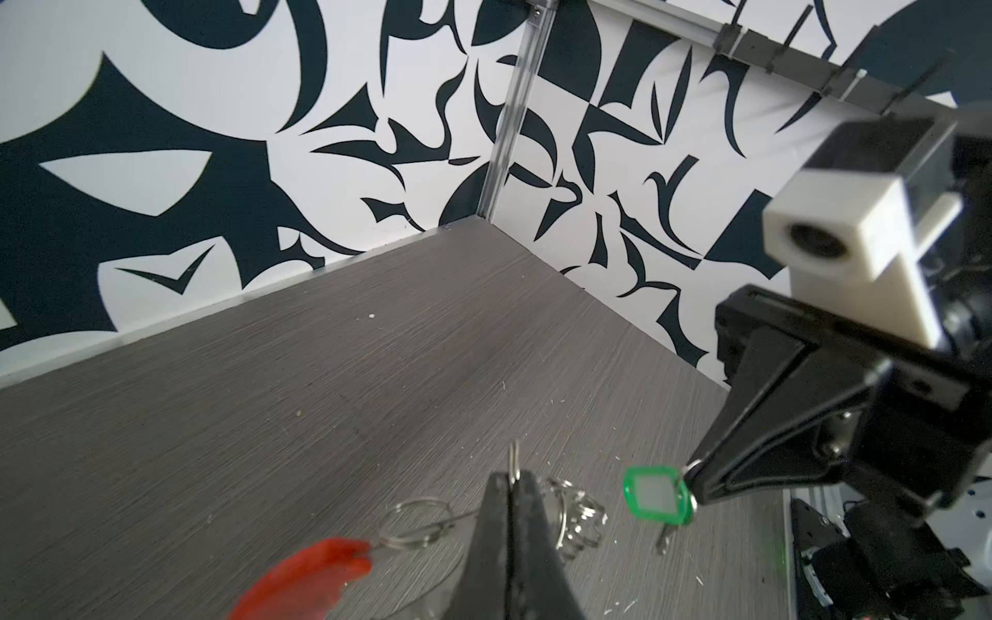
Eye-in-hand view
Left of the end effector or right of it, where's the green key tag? right
